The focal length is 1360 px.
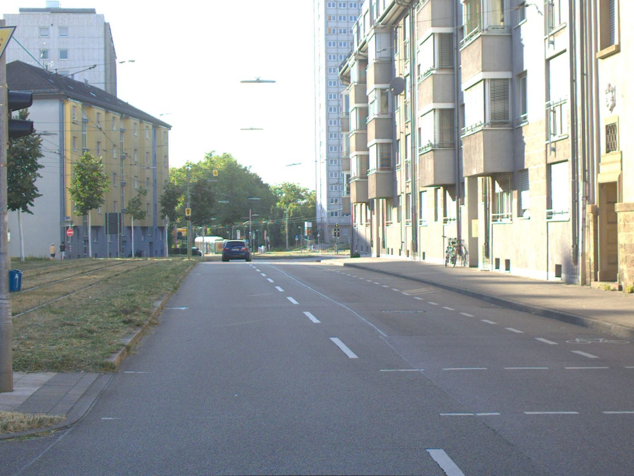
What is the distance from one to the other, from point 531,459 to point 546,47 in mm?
28262

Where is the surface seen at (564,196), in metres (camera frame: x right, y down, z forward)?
(6.45, -1.07, 35.42)

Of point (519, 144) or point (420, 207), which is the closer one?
point (519, 144)

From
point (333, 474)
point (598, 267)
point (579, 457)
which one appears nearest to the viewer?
point (333, 474)

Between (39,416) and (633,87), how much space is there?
2063cm

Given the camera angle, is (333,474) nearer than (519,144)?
Yes

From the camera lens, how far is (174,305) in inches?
1095

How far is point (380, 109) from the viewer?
7849cm

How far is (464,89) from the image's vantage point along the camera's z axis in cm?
4911

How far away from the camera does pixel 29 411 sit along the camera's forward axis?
11.6 meters

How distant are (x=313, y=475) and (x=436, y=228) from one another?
49.0m

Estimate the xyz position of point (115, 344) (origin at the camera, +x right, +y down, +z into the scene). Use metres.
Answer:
(-2.58, 1.36, 17.44)

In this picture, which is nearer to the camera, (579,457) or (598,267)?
(579,457)

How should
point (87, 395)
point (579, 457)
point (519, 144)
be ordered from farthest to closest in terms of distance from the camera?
point (519, 144), point (87, 395), point (579, 457)

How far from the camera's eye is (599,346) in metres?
18.5

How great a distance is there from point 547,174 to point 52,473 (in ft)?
95.7

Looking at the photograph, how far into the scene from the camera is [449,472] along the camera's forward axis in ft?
29.0

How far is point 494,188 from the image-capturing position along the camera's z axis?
146 feet

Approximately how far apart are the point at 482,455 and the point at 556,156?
26.8 metres

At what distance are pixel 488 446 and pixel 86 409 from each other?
379cm

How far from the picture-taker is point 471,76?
48.4 meters

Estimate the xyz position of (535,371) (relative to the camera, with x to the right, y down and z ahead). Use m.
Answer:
(2.45, 1.49, 15.25)

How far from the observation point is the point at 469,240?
48464 mm
